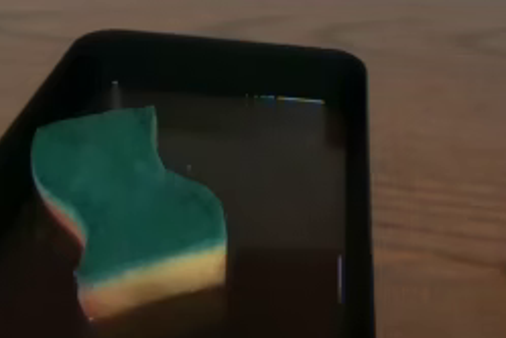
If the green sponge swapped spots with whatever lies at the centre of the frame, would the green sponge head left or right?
right
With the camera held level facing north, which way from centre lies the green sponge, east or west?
west
